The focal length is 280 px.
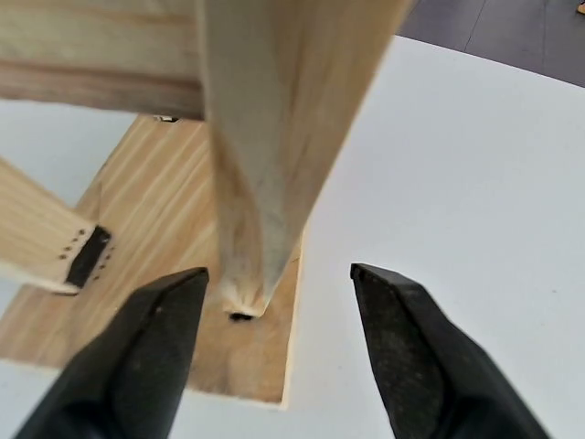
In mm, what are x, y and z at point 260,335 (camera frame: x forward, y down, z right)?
(143, 47, -14)

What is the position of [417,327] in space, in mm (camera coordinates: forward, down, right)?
(62, 19, 29)

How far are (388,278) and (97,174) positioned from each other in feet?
0.79

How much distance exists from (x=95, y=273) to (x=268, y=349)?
0.13 meters

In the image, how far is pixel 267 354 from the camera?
0.14m

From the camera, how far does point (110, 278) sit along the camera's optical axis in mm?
177

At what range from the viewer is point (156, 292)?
73 mm

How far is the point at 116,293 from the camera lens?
0.563 ft

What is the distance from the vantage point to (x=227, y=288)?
0.12 metres

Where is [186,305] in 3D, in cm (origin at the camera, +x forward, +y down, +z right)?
(8.3, 1.9, -3.0)

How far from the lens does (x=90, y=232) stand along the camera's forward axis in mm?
175

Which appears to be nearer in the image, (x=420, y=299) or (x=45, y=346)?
(x=420, y=299)

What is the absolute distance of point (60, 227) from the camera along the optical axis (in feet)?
0.53

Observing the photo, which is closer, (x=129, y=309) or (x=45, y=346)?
(x=129, y=309)

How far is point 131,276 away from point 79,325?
39 mm

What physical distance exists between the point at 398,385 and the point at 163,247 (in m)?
0.16

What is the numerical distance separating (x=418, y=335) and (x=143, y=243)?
0.18 meters

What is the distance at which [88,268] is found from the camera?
173 millimetres

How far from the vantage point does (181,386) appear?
7.7cm
